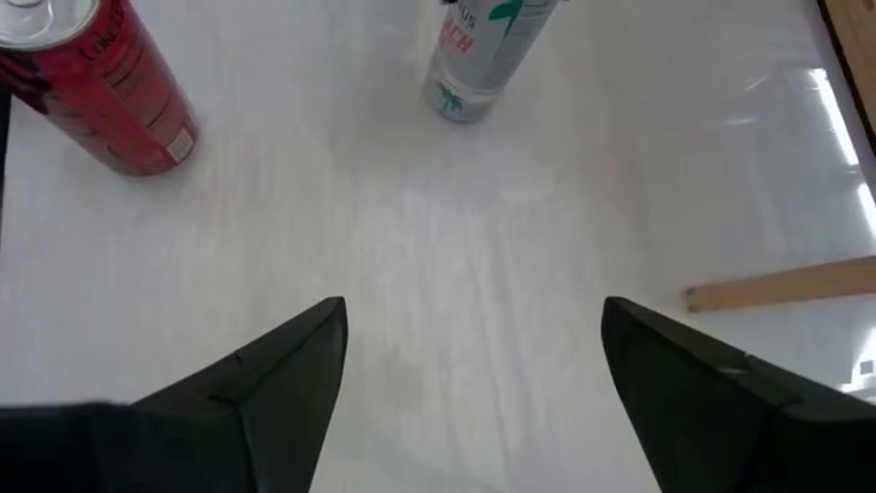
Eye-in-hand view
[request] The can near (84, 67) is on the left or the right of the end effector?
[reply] Left.
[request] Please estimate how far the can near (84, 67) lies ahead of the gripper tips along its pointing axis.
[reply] Around 10.5 cm.
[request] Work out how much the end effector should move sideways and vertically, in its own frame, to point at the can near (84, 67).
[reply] Left 16.1 cm, then up 6.1 cm.
